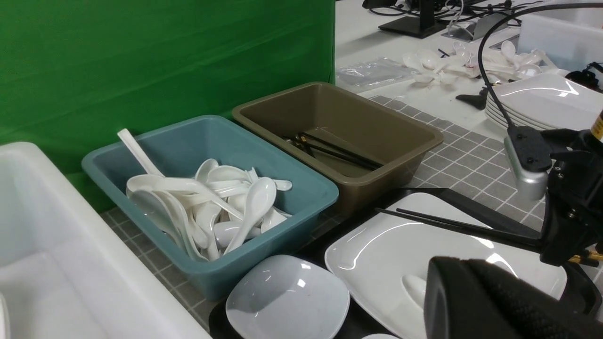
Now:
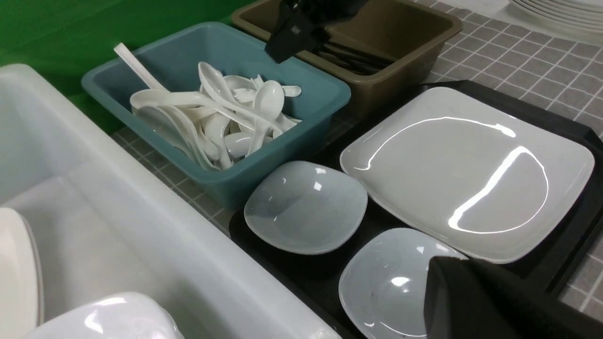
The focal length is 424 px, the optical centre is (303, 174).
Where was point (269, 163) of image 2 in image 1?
[255, 256]
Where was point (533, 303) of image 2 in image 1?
on the gripper
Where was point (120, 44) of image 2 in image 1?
[124, 129]
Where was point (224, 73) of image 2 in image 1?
[220, 163]
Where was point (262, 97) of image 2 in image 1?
[255, 191]
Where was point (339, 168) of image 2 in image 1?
[323, 265]
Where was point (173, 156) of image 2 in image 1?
[162, 244]
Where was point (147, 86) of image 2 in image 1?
[144, 171]
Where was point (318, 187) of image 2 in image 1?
[302, 284]
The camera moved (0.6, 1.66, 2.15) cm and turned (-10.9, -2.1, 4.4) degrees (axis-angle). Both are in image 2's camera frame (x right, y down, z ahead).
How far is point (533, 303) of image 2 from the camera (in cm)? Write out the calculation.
Same point in image 1: it moves with the camera, so can't triangulate
Estimated depth ≈ 8.8 cm
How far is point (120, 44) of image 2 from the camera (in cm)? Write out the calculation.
Same point in image 1: (124, 129)
Lens distortion: small
Without the rotation = (124, 129) rotated by (10.9, 2.1, -4.4) degrees = (130, 60)
Disparity in y = 60 − 44 = 16 px
Pixels from centre = 60 − 174 = -114 px
Depth = (focal length × move down − pixels from centre × move ahead) / disparity = (424 × 1.66 − (-114) × 2.15) / 16 = (703.84 − (-245.1)) / 16 = 948.94 / 16 = 59.3 cm
